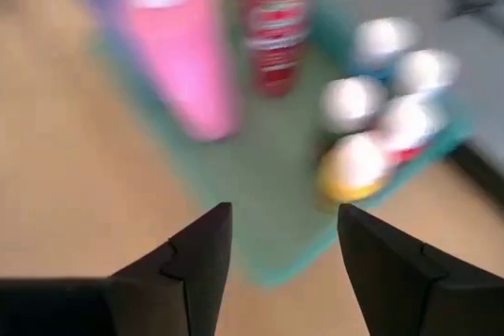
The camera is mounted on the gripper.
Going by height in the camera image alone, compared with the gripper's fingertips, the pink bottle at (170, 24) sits higher.
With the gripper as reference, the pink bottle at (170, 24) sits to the left.
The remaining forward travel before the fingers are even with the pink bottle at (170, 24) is 75 millimetres.
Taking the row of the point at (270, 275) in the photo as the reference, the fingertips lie above it.
